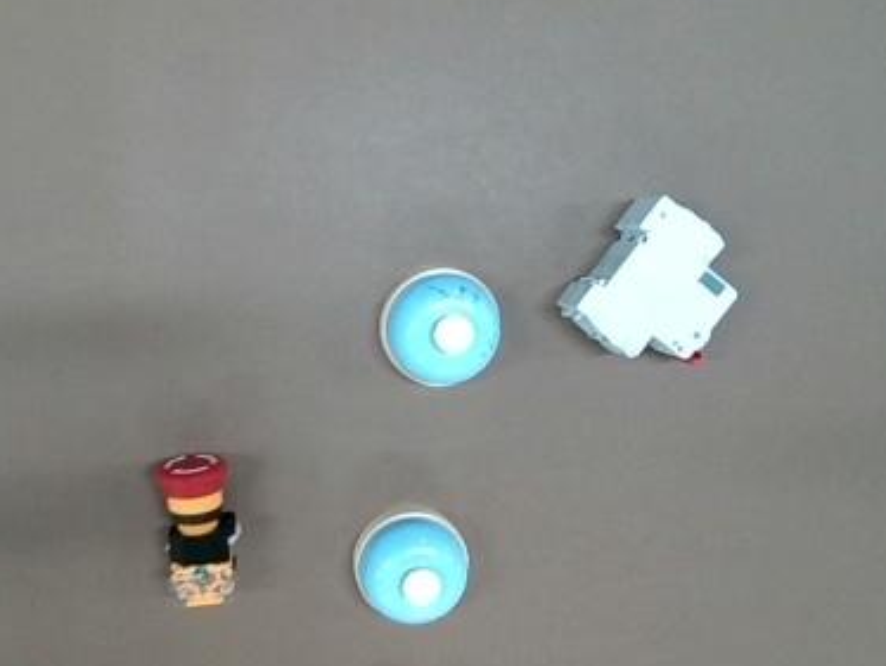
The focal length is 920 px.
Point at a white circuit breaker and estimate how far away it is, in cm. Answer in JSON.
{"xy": [655, 295], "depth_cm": 47.5}
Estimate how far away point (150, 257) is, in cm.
48.9
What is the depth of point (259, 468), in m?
0.512
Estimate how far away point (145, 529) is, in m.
0.513
